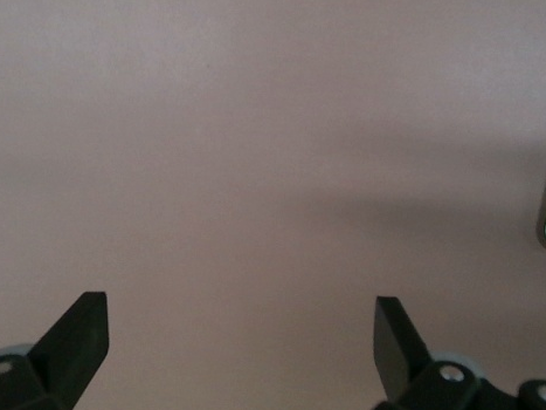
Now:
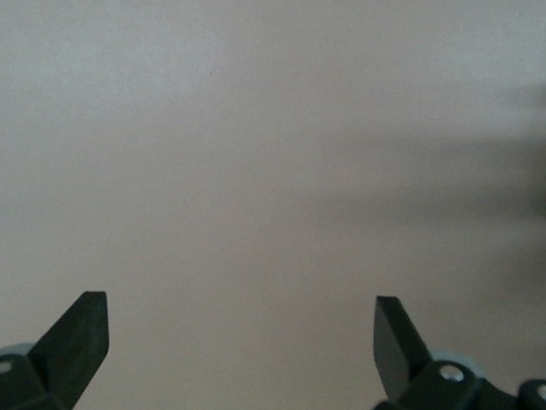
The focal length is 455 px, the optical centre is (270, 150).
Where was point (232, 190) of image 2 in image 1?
[218, 189]
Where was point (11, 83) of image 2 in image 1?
out of view
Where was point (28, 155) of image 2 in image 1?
[7, 131]
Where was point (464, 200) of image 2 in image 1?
[455, 223]
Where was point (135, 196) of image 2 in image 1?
[116, 185]
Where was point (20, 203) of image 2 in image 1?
out of view
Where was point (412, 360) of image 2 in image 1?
on the gripper
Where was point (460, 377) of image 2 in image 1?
on the gripper
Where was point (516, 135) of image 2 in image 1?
[515, 161]
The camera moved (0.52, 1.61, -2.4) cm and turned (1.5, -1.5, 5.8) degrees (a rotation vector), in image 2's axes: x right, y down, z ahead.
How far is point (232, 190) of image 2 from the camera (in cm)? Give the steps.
Match in image 1: (218, 189)
Lens distortion: small
Corrected for the turn = (218, 189) rotated by (-1.5, 1.5, -5.8) degrees = (235, 205)
Shift in y = 205 - 190 = 15 px
Pixels from centre = 205 - 150 = 55 px
Depth = (focal length * move down - pixels from centre * move ahead) / shift = (455 * 1.61 - 55 * (-2.4)) / 15 = (732.55 - (-132)) / 15 = 864.55 / 15 = 57.6 cm
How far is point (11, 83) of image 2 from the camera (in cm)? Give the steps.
Match in image 1: out of view, so can't triangulate
Estimated depth ≈ 57.2 cm
